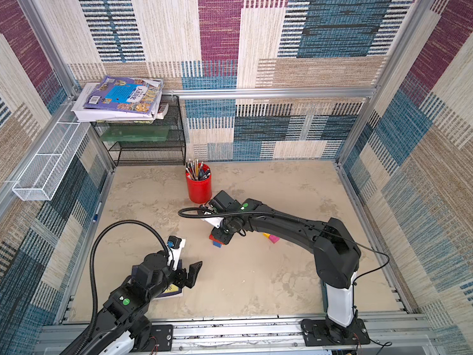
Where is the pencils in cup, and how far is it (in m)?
(195, 170), 1.025 m
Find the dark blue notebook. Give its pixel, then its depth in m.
(173, 289), 0.829 m
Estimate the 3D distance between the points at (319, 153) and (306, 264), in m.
0.615
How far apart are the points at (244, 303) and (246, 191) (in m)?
0.478
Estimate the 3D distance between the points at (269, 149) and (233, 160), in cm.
19.2
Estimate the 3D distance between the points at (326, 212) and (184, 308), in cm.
69.9
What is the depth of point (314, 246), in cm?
49.2
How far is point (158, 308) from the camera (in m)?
0.811
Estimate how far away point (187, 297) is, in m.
0.832
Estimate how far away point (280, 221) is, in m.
0.576
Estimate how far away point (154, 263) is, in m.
0.598
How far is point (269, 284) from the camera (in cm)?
85.5
